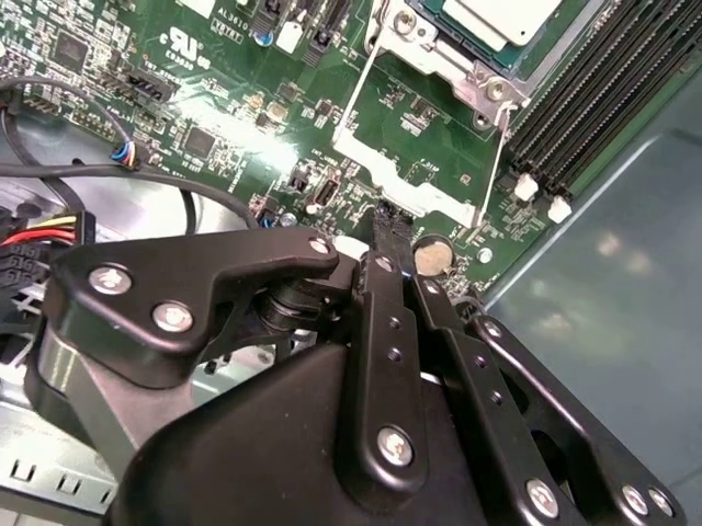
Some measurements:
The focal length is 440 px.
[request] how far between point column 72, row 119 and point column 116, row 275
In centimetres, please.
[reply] Best guess: 15.4 centimetres.
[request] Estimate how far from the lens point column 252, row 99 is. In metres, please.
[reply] 0.181 metres.
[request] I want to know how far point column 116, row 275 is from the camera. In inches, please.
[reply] Point column 116, row 275 sits about 2.8 inches away.
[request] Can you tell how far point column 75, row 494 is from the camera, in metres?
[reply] Close to 0.188 metres.
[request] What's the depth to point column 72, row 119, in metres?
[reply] Around 0.185 metres.
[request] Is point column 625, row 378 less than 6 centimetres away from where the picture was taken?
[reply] no
